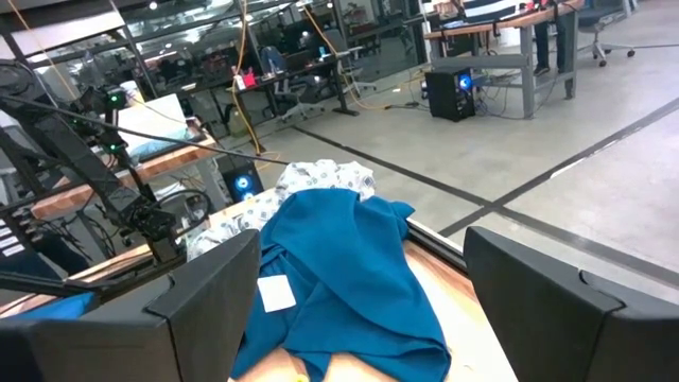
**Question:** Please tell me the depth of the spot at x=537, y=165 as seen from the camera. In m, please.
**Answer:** 2.352 metres

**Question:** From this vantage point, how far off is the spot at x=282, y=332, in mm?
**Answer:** 428 millimetres

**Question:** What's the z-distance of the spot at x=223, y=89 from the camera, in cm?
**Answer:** 457.0 centimetres

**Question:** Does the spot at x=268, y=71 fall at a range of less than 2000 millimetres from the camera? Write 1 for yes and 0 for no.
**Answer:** 0

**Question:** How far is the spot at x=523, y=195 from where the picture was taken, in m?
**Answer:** 2.091 metres

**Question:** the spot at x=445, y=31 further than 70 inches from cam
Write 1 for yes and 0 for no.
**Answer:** 1

